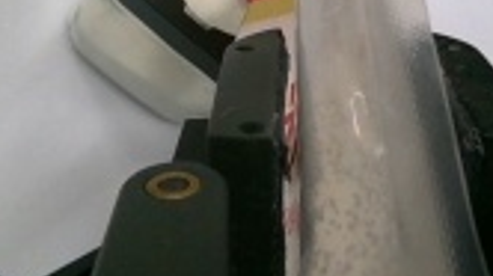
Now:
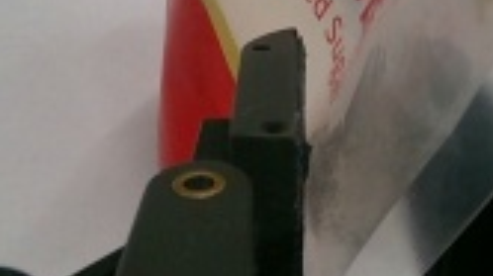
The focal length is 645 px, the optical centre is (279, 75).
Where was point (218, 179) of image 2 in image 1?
on the gripper
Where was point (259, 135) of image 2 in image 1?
on the gripper
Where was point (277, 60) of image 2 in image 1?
on the gripper
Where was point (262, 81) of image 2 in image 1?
on the gripper
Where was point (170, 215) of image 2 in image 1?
on the gripper
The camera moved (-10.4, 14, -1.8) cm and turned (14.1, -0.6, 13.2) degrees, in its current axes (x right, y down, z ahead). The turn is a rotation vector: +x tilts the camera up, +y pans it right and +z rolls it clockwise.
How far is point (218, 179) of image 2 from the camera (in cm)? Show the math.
In image 1: it moves with the camera, so can't triangulate
Depth by eye ≈ 7.6 cm
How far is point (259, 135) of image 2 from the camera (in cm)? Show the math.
In image 1: it moves with the camera, so can't triangulate
Depth by eye ≈ 8.0 cm
